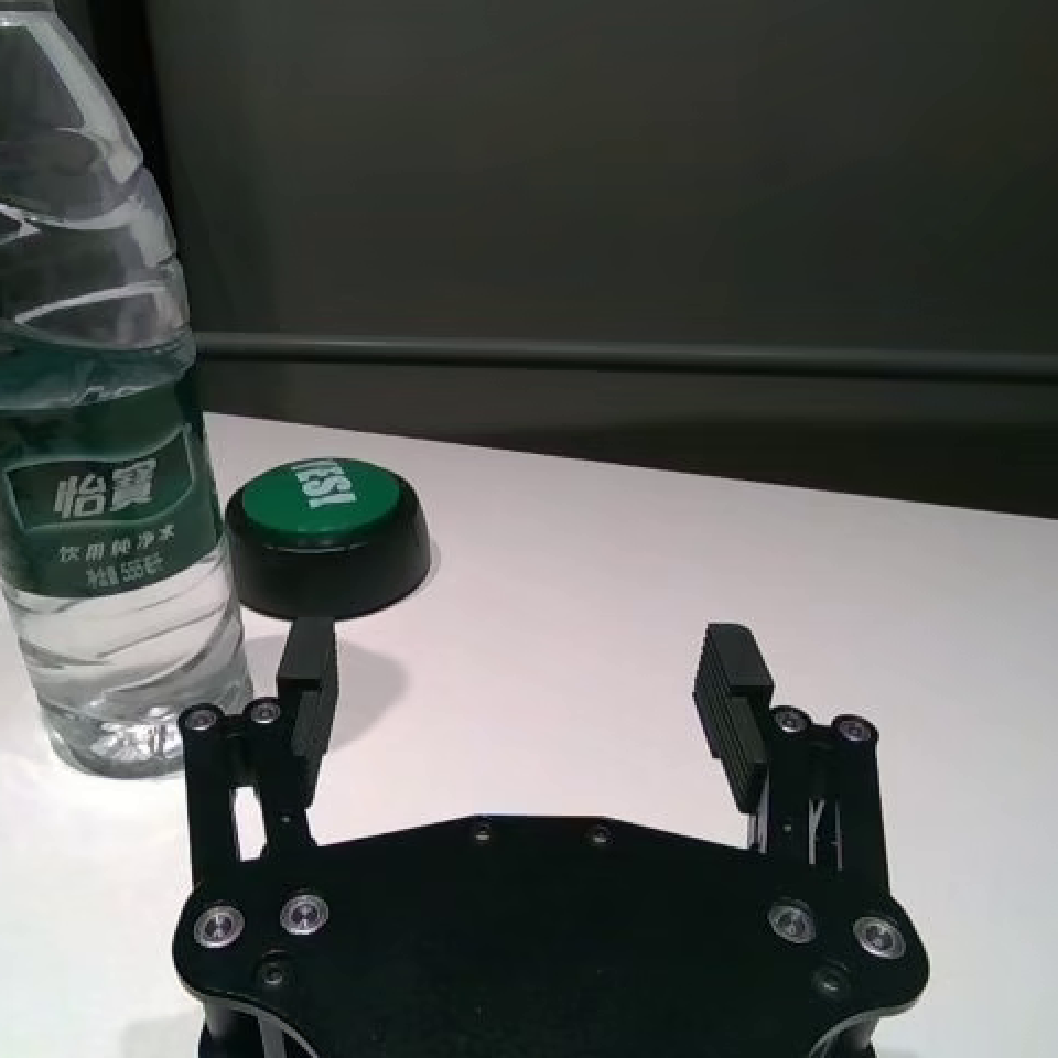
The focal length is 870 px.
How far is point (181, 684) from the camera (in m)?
0.244
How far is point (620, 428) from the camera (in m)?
0.930
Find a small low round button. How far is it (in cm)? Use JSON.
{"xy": [329, 532], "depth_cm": 31.4}
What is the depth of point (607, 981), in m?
0.093
